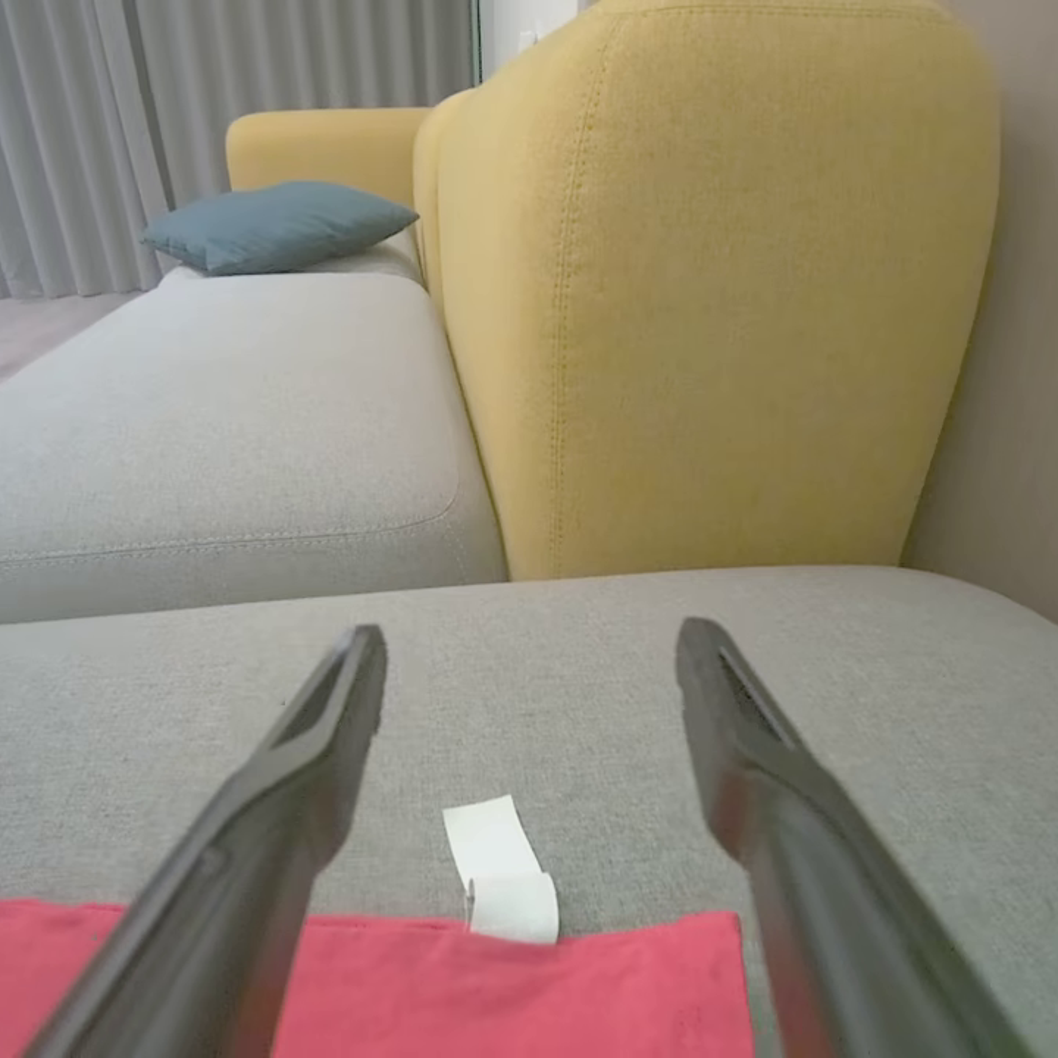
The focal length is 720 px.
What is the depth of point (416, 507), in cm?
57.4
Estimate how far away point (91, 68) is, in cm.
284.5
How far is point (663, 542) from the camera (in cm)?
51.6
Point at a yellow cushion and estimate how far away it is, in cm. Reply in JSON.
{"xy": [719, 174], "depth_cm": 39.7}
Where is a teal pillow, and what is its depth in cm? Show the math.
Position in the image: (288, 225)
Edge pixels: (158, 251), (399, 205)
Span in the image = √((399 - 158)² + (251 - 205)²) = 245 px
Actual span ≈ 52.2 cm
Depth = focal length × actual span / span in the image = 720 × 52.2 / 245 = 153.4 cm
